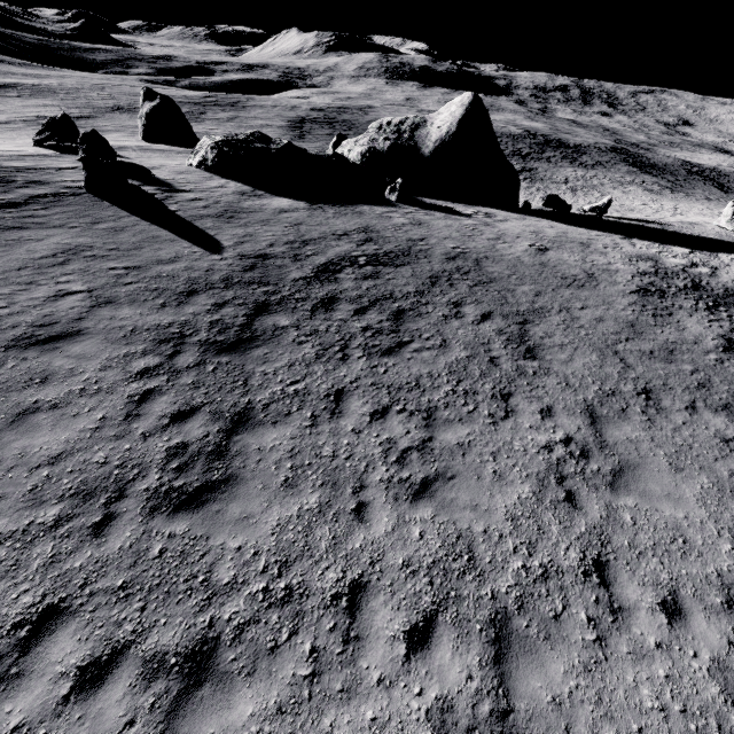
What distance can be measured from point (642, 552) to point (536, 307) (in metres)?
8.27

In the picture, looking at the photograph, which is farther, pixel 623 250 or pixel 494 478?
pixel 623 250

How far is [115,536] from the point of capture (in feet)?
18.7

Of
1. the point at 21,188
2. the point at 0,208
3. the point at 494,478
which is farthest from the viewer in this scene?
the point at 21,188

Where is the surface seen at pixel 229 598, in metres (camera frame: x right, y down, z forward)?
(-1.96, 3.31, 5.25)

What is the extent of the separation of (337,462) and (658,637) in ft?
18.4

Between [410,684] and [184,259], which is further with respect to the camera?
[184,259]

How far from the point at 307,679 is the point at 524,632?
3.10m

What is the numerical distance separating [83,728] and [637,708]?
677 centimetres

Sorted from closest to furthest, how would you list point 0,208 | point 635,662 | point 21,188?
point 635,662 < point 0,208 < point 21,188

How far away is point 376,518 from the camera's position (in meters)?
6.39

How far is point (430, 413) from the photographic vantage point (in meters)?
8.41

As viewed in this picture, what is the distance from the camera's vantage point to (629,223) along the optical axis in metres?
26.1

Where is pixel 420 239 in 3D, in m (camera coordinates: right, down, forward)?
(2.35, -5.63, 16.17)

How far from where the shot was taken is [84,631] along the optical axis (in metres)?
4.79

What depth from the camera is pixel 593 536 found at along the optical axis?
657cm

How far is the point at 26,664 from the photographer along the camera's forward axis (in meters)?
4.49

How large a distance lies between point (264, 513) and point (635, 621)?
6030 mm

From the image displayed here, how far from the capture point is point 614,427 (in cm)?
873

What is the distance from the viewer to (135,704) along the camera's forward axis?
14.2ft

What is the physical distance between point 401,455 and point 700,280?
1785cm

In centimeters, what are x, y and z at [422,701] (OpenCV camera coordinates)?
(70, 421, 462)

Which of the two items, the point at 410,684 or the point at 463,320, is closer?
the point at 410,684
